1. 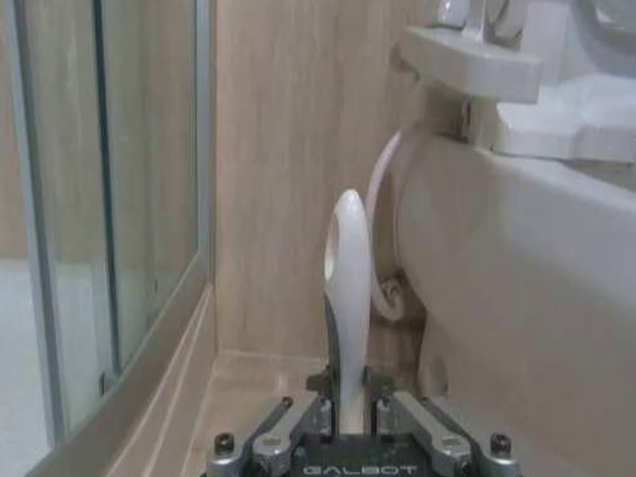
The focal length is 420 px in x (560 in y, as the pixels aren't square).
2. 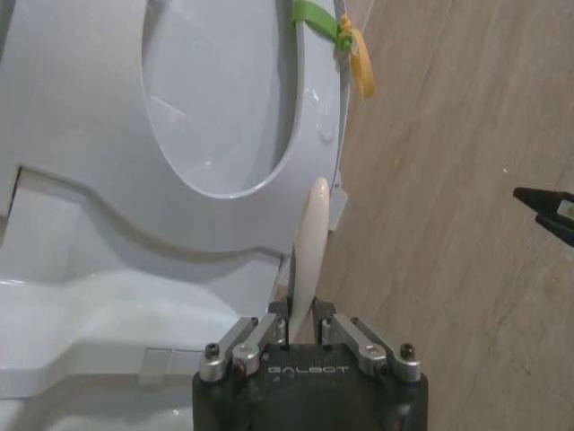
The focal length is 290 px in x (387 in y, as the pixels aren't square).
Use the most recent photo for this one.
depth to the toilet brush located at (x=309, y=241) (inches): 6.6
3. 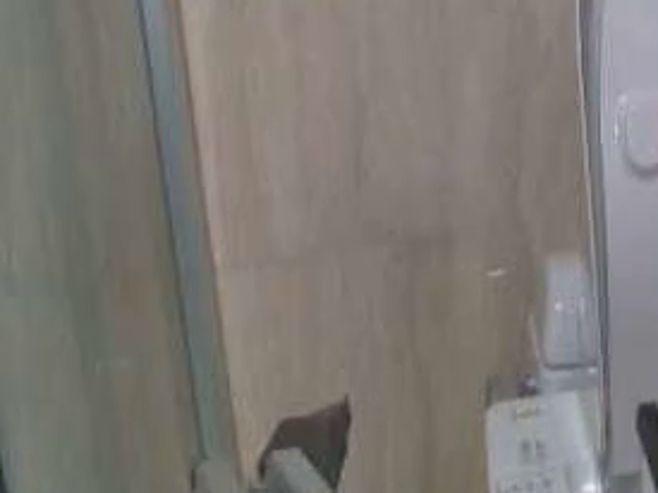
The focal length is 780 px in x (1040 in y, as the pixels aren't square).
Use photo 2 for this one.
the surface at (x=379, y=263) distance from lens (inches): 27.1
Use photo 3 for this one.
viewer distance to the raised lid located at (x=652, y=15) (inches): 21.8
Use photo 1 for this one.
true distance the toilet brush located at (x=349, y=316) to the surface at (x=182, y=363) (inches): 22.7
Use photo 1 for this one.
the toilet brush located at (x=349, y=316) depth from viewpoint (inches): 7.1
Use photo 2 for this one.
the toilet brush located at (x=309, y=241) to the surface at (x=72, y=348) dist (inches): 11.1
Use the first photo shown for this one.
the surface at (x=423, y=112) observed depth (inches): 23.4
